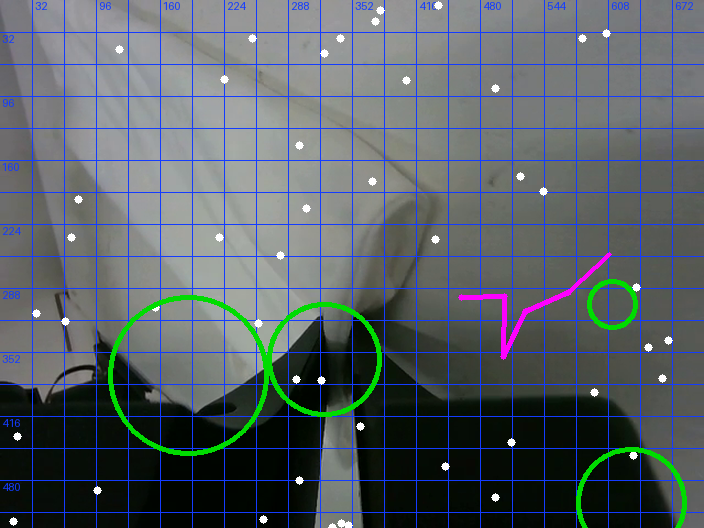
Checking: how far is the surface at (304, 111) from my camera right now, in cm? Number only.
14.7
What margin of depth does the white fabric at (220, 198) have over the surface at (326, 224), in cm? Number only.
4.9
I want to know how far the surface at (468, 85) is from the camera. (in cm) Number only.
10.3
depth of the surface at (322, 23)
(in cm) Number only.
13.2
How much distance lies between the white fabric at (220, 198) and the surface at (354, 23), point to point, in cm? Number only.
9.9
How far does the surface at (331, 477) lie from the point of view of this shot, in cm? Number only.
19.0
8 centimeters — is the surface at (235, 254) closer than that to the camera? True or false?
false
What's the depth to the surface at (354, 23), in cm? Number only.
12.3
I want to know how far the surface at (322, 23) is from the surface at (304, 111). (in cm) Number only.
2.7
